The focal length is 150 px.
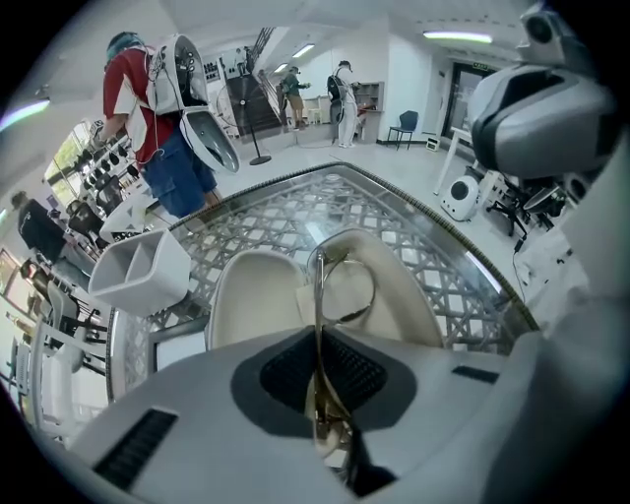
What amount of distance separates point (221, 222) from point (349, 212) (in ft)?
0.774

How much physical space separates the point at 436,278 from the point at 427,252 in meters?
0.041

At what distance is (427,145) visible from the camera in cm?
240.3

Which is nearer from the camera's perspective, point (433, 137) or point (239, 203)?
point (239, 203)

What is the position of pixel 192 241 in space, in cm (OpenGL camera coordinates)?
(-22.5, 2.0, -22.8)

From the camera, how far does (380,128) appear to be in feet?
7.335

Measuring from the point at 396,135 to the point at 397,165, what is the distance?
122.9 cm

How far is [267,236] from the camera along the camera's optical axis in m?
0.223

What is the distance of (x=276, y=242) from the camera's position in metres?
0.215

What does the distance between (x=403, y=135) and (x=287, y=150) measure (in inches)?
94.56

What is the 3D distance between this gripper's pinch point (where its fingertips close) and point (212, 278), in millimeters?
166

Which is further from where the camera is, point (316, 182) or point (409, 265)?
point (316, 182)

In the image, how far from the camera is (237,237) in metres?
0.226

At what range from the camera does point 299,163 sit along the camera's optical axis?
6.600ft

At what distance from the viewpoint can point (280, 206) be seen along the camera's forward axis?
268mm

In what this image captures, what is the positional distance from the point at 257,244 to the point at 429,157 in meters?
3.474

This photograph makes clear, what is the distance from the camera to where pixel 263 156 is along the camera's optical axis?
2434 millimetres

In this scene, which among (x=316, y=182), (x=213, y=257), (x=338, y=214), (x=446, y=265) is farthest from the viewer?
(x=316, y=182)

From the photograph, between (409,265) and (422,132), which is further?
(422,132)

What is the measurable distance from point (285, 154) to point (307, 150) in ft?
1.324

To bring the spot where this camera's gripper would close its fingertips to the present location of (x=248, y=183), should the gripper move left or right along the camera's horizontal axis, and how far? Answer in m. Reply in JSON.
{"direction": "left", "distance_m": 0.881}

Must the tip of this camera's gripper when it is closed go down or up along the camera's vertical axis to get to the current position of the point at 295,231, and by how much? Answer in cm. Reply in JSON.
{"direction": "up", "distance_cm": 8.6}

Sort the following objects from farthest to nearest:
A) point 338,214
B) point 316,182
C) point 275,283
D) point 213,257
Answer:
point 316,182 > point 338,214 > point 213,257 > point 275,283

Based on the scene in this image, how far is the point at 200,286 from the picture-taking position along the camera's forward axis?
0.564 feet

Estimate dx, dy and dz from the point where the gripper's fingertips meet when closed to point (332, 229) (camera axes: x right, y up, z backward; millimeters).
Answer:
(20, 88, -114)

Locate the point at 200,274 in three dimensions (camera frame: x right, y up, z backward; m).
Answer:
(-0.167, -0.032, -0.185)

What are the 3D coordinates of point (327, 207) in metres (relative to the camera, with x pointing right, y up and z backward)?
(0.024, 0.082, -0.259)
